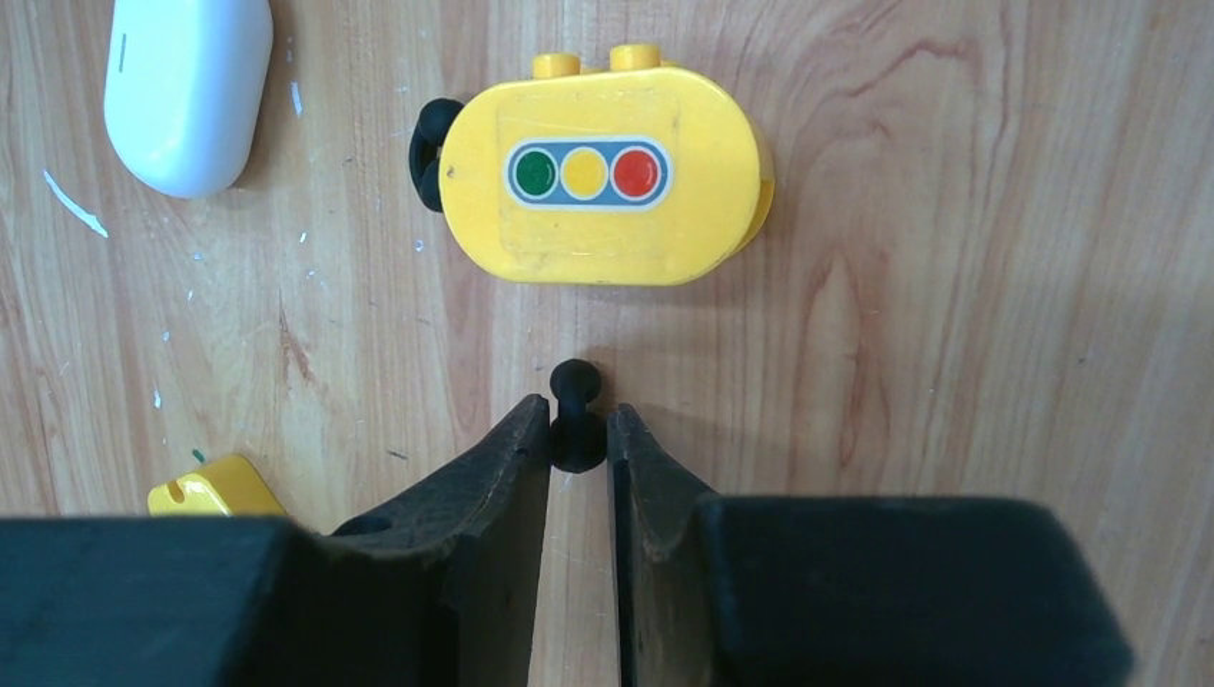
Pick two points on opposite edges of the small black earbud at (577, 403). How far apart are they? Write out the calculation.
Physical span ≈ 2.7 cm
Opposite edges: (577, 359), (579, 472)
Span in pixels = √((579 - 577)² + (472 - 359)²) = 113 px
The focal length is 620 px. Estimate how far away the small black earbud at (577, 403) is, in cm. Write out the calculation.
Depth = focal length × physical span / span in pixels = 620 × 2.7 / 113 = 14.8 cm
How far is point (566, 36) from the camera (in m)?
0.140
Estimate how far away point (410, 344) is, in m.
0.174
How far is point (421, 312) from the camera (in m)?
0.171
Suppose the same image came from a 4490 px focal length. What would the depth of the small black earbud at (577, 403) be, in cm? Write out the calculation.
Depth = focal length × physical span / span in pixels = 4490 × 2.7 / 113 = 107.3 cm
